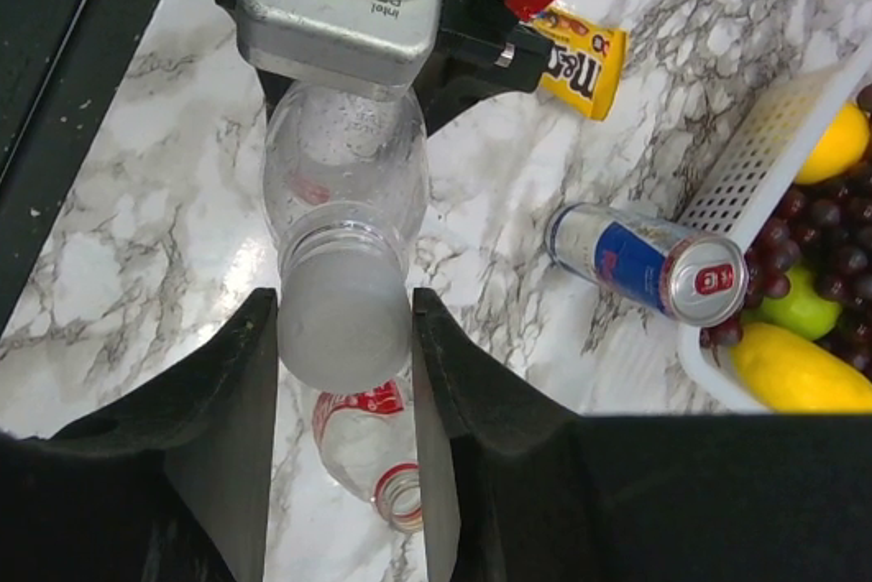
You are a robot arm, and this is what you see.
Question: Turned a quarter turn counterclockwise, would the soda can at <682, 272> sit above the short bottle at <345, 166> in the picture?
A. yes
B. no
Answer: A.

Question: Suppose the short bottle at <345, 166> is centered in the frame; which way should the camera turn to center the soda can at <682, 272> instead, left or right?
A. left
B. right
Answer: B.

Question: If the gripper always grabs whichever remaining object is closest to the camera, would it grab the short bottle at <345, 166> later than the soda can at <682, 272>?
A. no
B. yes
Answer: A.

